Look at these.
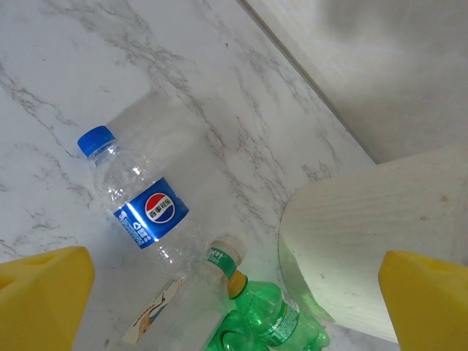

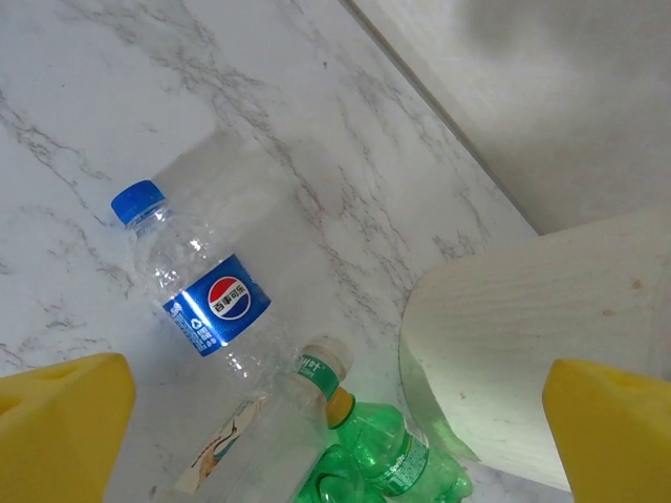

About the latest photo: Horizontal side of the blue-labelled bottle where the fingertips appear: right
